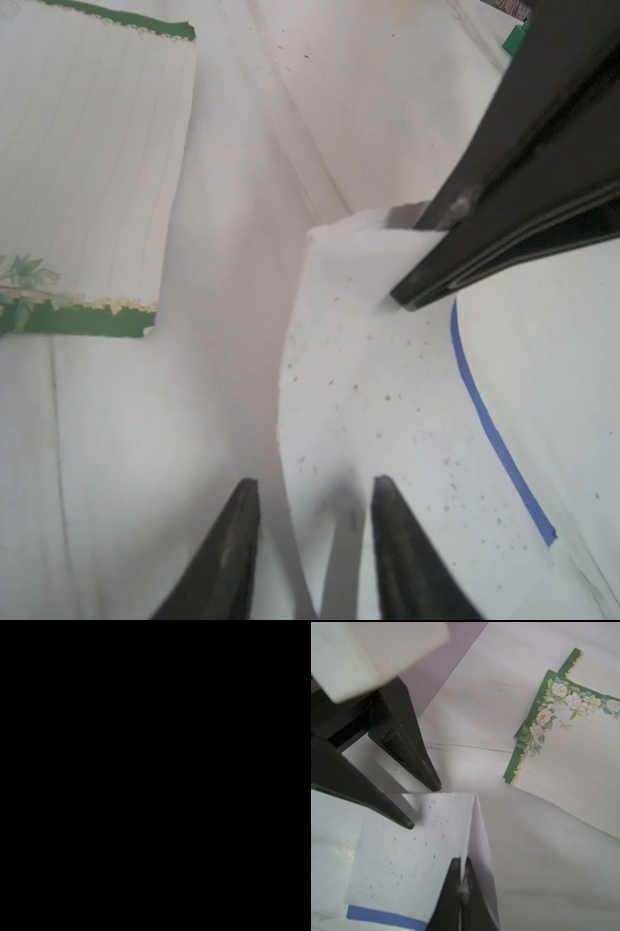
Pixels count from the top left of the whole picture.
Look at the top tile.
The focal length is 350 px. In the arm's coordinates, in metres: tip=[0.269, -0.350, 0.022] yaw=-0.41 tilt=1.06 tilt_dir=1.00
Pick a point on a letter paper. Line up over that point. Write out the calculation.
Letter paper: pixel (14, 161)
Where the gripper would land: (318, 498)
Offset right in the image ≈ -0.114 m
Offset up in the image ≈ 0.101 m
Image right, in the arm's axes = (cos(yaw), sin(yaw)) = (cos(-0.41), sin(-0.41)) = (0.917, -0.399)
Image up, in the arm's axes = (-sin(yaw), cos(yaw)) = (0.399, 0.917)
Move = offset right · image right + offset up · image up = -0.114 · (0.917, -0.399) + 0.101 · (0.399, 0.917) = (-0.064, 0.138) m
Goal = tip + move = (0.269, -0.350) + (-0.064, 0.138) = (0.205, -0.212) m
Distance to move = √((-0.064)² + 0.138²) = 0.152 m
Lined up already (within 0.02 m)? 0.152 ≥ 0.02, so no
